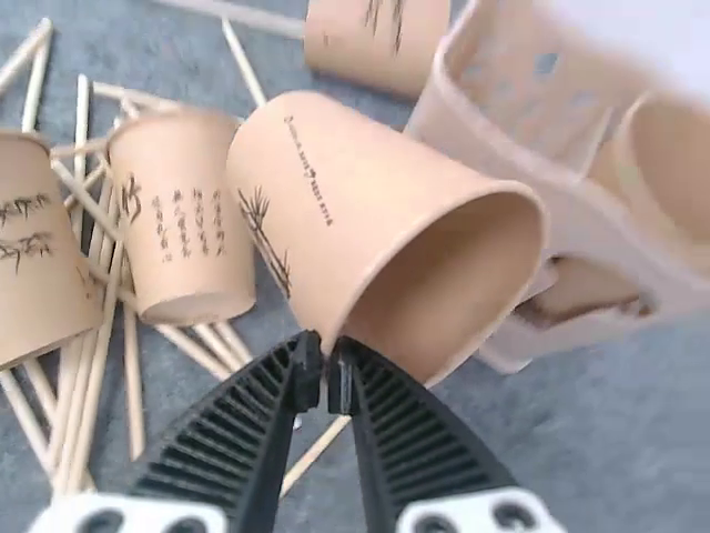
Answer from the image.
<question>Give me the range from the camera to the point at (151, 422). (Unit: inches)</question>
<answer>Its depth is about 10.0 inches.</answer>
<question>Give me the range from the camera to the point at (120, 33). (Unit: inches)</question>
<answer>Its depth is about 12.9 inches.</answer>
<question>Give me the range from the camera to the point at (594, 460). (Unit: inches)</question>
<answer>Its depth is about 12.3 inches.</answer>
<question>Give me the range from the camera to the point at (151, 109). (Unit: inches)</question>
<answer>Its depth is about 12.4 inches.</answer>
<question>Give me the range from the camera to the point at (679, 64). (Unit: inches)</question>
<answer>Its depth is about 16.4 inches.</answer>
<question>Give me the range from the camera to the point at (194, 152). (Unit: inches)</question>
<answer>Its depth is about 9.2 inches.</answer>
